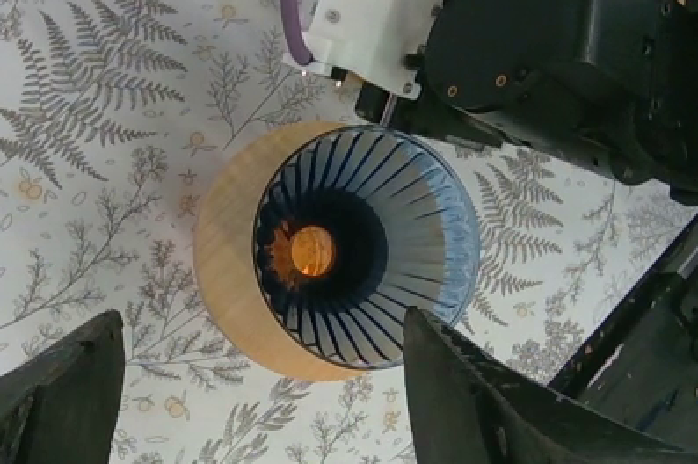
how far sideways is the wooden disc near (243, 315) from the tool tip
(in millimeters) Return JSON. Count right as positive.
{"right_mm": -9}
